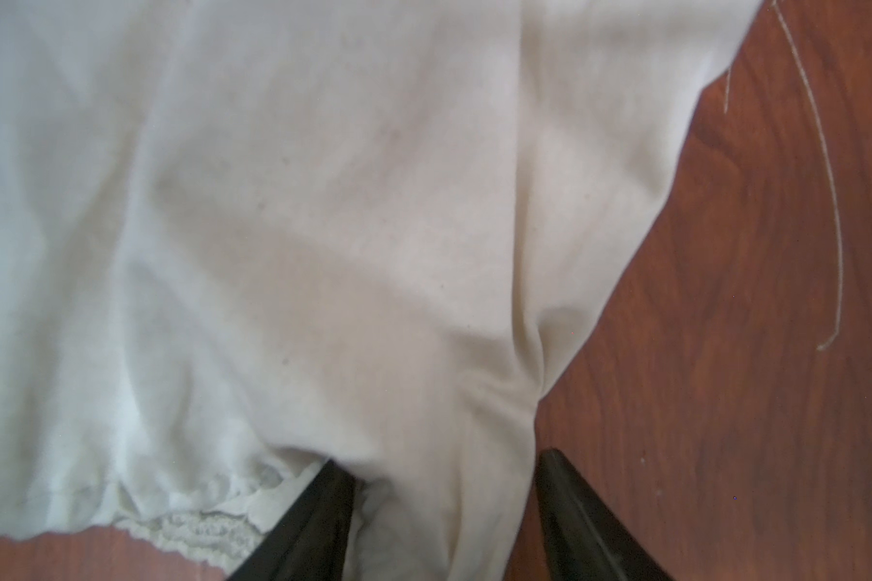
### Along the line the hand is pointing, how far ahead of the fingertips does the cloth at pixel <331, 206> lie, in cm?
roughly 2.7 cm

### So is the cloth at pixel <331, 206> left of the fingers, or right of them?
left

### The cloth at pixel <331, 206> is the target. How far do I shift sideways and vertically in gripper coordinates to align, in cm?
left 3.3 cm; up 6.6 cm

